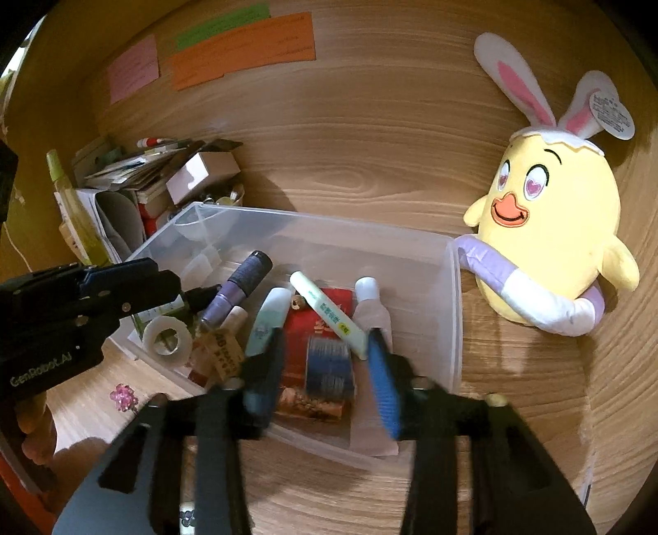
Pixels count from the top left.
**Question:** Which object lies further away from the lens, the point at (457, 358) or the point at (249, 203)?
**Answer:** the point at (249, 203)

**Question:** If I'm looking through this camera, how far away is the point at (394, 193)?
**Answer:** about 28.6 cm

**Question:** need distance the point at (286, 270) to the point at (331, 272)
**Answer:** about 4.8 cm

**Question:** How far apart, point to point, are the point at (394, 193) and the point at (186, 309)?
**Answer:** about 25.4 cm

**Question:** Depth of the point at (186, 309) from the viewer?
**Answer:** about 19.0 cm

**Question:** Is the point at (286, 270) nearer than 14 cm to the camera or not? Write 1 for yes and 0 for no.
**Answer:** 0

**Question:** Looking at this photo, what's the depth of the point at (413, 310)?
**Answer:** about 21.7 cm

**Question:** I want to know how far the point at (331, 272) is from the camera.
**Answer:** about 23.9 cm

